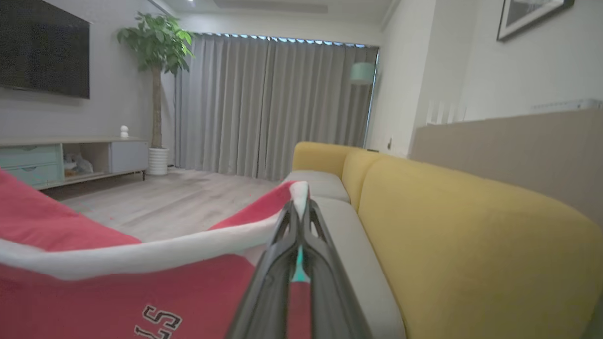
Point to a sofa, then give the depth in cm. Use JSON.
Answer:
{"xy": [474, 227], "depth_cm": 47.1}

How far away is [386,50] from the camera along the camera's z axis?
2.918m

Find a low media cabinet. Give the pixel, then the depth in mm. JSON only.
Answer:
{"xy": [69, 156], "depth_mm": 2127}

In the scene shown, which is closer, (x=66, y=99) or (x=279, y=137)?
(x=66, y=99)

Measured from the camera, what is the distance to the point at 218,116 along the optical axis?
12.160 ft

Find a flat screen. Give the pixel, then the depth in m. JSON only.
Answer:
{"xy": [33, 47], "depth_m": 1.762}

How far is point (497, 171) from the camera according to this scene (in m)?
0.833

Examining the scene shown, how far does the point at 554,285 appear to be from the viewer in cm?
41.8

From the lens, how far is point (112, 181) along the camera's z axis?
2604 mm

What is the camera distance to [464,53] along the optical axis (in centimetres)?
159.5

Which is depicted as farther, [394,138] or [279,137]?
[279,137]

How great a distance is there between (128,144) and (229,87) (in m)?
1.671

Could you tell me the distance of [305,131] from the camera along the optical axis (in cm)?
361.9

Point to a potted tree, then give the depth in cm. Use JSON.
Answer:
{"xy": [155, 47], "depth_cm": 280.0}

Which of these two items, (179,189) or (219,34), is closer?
(179,189)

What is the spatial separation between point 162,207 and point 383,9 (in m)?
3.265

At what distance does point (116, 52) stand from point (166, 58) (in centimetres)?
50.7

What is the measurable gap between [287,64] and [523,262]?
3.596 m

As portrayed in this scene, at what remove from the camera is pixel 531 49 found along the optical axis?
43.16 inches

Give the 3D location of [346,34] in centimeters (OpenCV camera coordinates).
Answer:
(61.1, -183.9, 340.9)

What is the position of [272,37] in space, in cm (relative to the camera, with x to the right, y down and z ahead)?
(-40.9, -186.1, 352.8)
